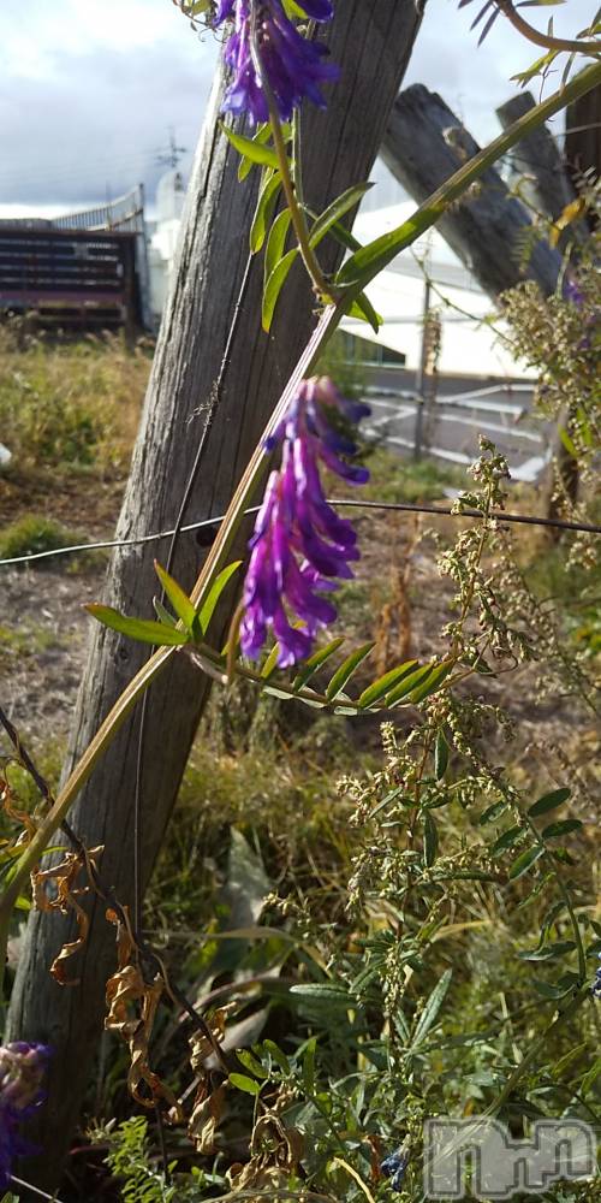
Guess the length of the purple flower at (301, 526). I make the purple flower at (301, 526) about 0.063 metres.
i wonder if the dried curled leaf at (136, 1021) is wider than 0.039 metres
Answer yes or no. No
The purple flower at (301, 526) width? My estimate is 0.022 metres.
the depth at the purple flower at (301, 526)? Depth: 0.329 metres.
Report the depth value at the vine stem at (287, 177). The depth is 0.347 metres.
